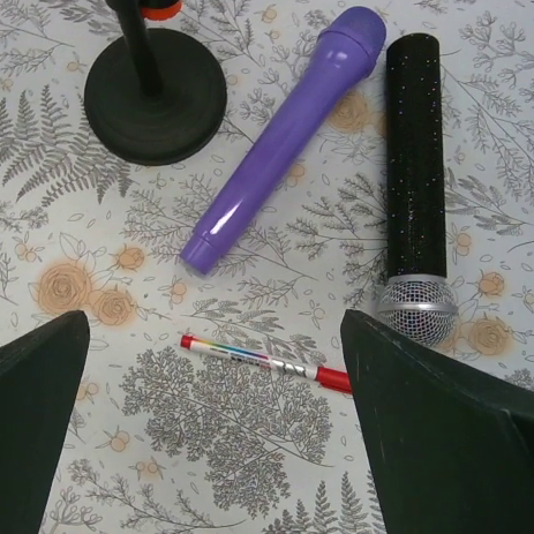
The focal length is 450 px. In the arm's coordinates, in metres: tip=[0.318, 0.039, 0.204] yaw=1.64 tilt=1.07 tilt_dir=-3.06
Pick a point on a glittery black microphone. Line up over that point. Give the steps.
Glittery black microphone: at (416, 302)
Where the gripper would land: (223, 339)
Gap right in the image ≈ 0.125 m
Gap up in the image ≈ 0.021 m
Image right, in the arm's axes = (cos(yaw), sin(yaw)) = (cos(1.64), sin(1.64)) = (-0.069, 0.998)
Image up, in the arm's axes = (-sin(yaw), cos(yaw)) = (-0.998, -0.069)
Move = gap right × image right + gap up × image up = 0.125 × (-0.069, 0.998) + 0.021 × (-0.998, -0.069) = (-0.030, 0.123) m
Target = tip + move = (0.318, 0.039) + (-0.030, 0.123) = (0.288, 0.162) m
Distance to move = √((-0.030)² + 0.123²) = 0.127 m
Lined up already (within 0.02 m)? 0.127 ≥ 0.02, so no
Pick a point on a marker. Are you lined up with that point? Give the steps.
Marker: at (331, 378)
Where the gripper would land: (223, 339)
Gap right in the image ≈ 0.077 m
Gap up in the image ≈ -0.027 m
Image right, in the arm's axes = (cos(yaw), sin(yaw)) = (cos(1.64), sin(1.64)) = (-0.069, 0.998)
Image up, in the arm's axes = (-sin(yaw), cos(yaw)) = (-0.998, -0.069)
Move = gap right × image right + gap up × image up = 0.077 × (-0.069, 0.998) + (-0.027) × (-0.998, -0.069) = (0.022, 0.079) m
Target = tip + move = (0.318, 0.039) + (0.022, 0.079) = (0.340, 0.118) m
Distance to move = √(0.022² + 0.079²) = 0.082 m
Lined up (within 0.02 m)? 0.082 ≥ 0.02, so no
